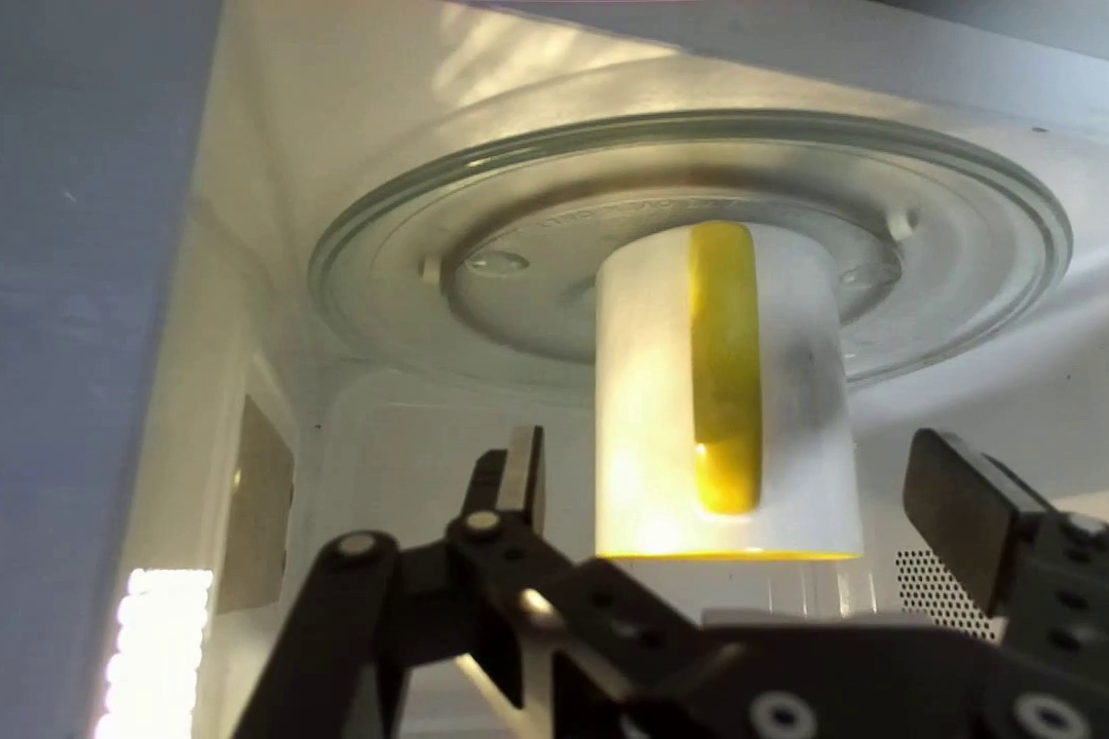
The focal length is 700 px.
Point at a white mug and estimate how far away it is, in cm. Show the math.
Pixel: (642, 411)
Edges: (729, 222), (729, 559)
Size in the image = 559 − 222 = 337 px
Physical size ≈ 10.0 cm
Distance = focal length × physical size ÷ size in the image = 700 × 10.0 ÷ 337 = 20.8 cm
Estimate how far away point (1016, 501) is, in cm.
12.3
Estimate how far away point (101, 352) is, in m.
0.107
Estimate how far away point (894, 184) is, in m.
0.198
